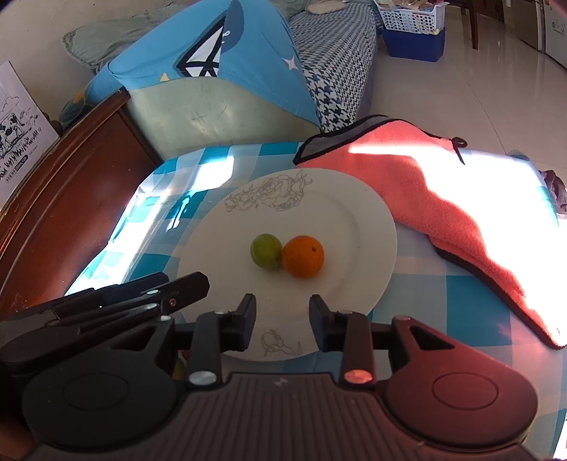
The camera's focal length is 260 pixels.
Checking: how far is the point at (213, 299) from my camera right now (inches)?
Somewhere near 8.9 in.

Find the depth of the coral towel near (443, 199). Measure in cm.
Estimated at 18.5 cm.

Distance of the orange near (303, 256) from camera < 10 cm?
no

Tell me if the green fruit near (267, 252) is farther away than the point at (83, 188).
no

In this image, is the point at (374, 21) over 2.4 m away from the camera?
no

